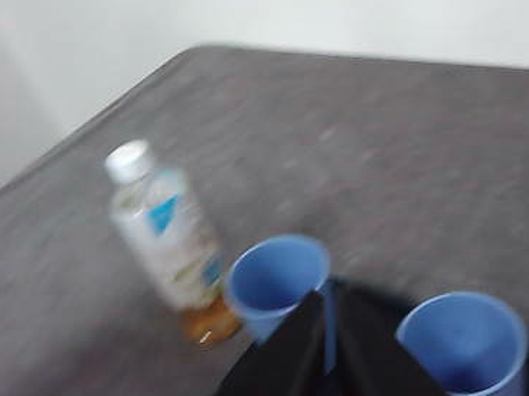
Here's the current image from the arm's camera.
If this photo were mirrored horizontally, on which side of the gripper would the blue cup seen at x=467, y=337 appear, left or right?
left
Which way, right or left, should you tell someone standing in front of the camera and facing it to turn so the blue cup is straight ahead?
left
